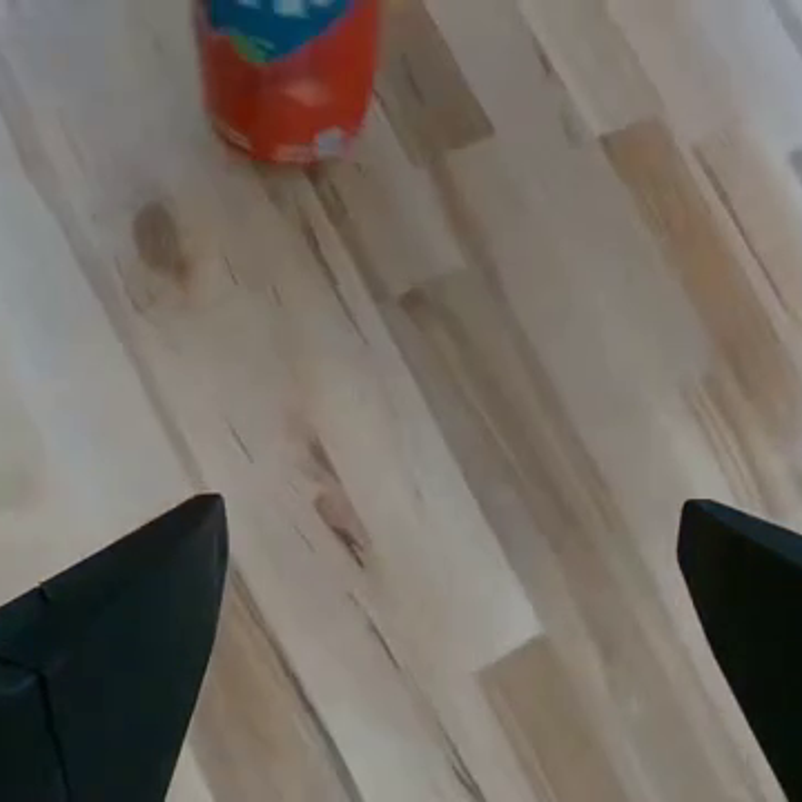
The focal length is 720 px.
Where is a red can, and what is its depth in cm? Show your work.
Location: (290, 81)
Opposite edges: (203, 83), (373, 83)
Apparent size = 373 - 203 = 170 px
Physical size ≈ 6.2 cm
Depth = focal length * physical size / apparent size = 720 * 6.2 / 170 = 26.3 cm
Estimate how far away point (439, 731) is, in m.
0.265
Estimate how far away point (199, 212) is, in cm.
28.7
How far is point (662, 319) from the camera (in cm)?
32.0
